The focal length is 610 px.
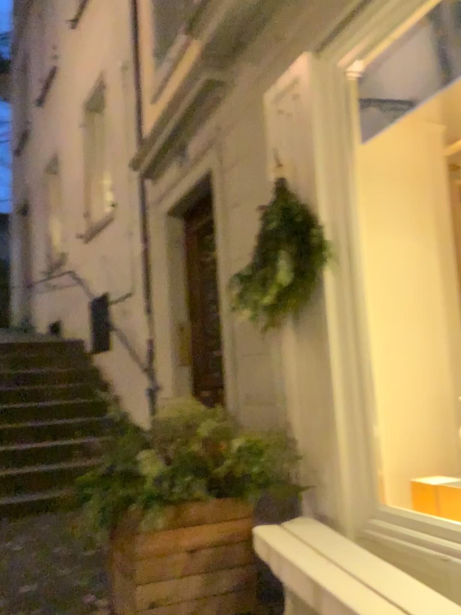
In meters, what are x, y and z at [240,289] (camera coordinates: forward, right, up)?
(2.63, 0.04, 0.08)

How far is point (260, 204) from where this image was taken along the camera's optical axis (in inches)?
125

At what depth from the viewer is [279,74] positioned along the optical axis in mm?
2949

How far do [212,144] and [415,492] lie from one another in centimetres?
251

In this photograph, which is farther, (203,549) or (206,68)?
(206,68)

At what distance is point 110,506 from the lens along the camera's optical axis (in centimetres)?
256

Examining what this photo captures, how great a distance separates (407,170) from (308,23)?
2.58 ft

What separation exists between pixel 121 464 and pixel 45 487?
98.3 inches

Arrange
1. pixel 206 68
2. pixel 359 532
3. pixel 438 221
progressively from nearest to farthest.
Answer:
pixel 359 532 < pixel 438 221 < pixel 206 68

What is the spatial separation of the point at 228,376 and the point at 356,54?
6.21 ft

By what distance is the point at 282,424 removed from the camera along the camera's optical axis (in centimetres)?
301

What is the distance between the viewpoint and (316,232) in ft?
8.44

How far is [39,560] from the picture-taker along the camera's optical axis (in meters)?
3.41

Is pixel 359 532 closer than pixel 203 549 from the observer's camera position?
Yes

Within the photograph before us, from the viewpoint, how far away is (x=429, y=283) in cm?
266

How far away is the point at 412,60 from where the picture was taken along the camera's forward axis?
230 centimetres

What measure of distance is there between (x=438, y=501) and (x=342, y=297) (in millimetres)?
850

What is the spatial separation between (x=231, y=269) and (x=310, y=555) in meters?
1.77

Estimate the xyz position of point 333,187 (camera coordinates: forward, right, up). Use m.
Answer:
(2.56, 0.44, 0.51)

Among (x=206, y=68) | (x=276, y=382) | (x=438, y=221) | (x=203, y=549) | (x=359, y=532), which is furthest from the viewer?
(x=206, y=68)

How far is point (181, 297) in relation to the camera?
472cm

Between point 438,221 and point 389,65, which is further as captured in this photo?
point 438,221

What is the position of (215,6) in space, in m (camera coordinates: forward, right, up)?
(3.08, -0.08, 1.53)
